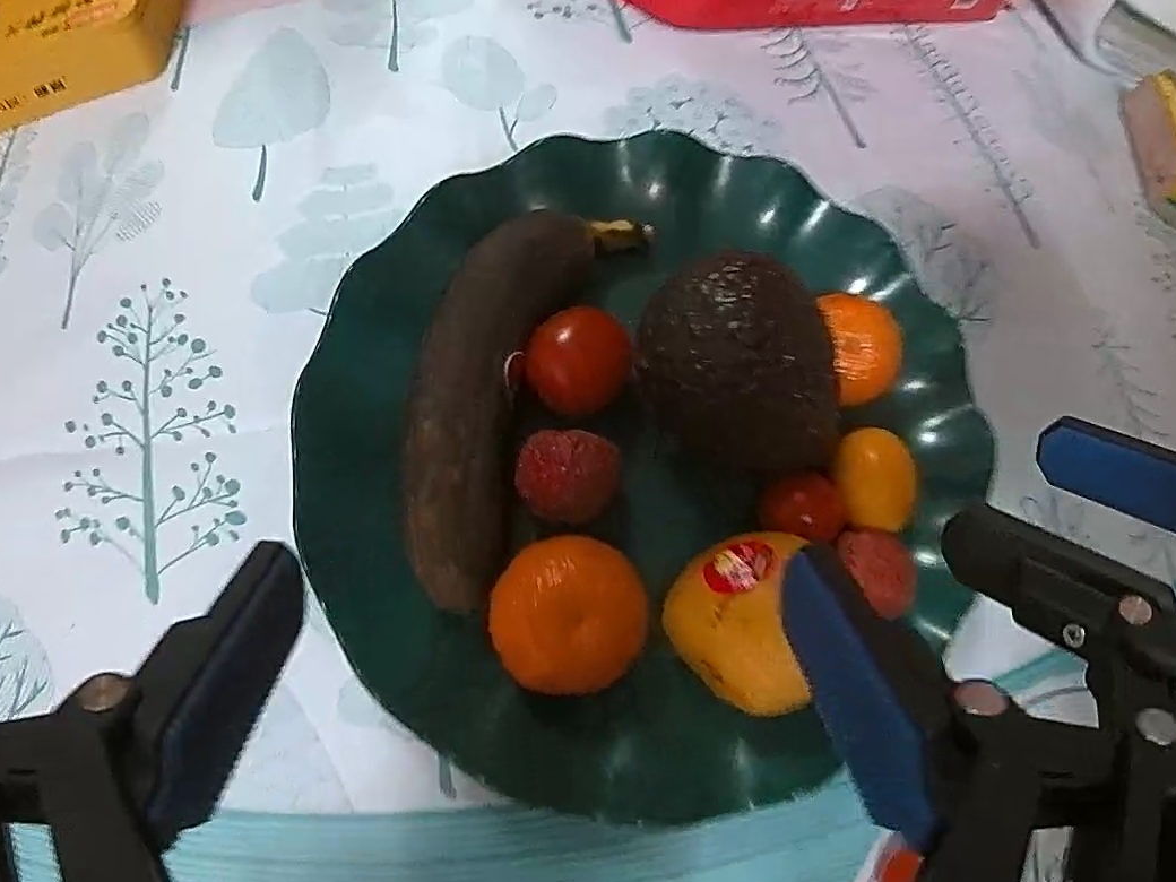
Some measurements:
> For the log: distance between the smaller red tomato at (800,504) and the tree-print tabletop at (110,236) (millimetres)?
Approximately 299 millimetres
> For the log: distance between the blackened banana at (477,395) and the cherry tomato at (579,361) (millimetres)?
Approximately 33 millimetres
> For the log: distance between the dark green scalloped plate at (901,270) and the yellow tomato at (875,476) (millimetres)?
Approximately 86 millimetres
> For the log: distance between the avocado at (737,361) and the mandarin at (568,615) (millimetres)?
Approximately 84 millimetres
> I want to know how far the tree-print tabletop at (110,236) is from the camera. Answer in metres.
Approximately 0.268 metres
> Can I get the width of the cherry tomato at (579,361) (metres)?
Approximately 0.035 metres
